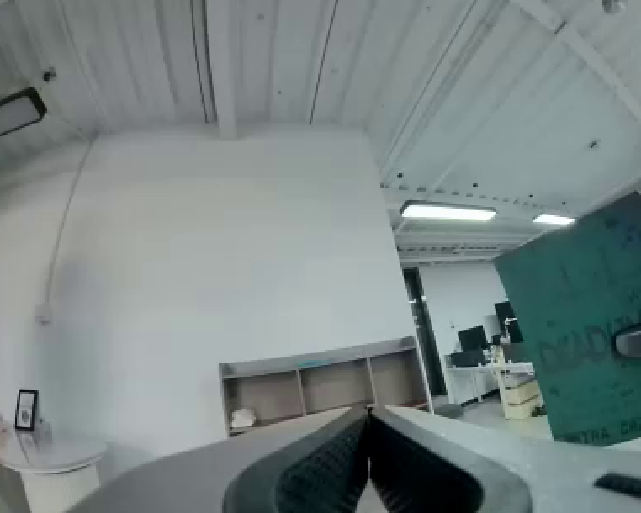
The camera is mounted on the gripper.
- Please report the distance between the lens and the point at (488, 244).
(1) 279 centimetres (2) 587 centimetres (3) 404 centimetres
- (3)
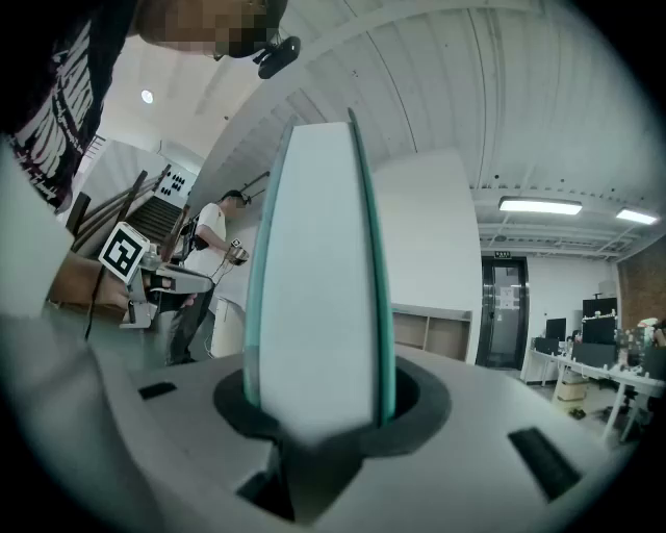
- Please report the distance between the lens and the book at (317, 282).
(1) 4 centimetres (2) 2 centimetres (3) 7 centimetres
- (3)
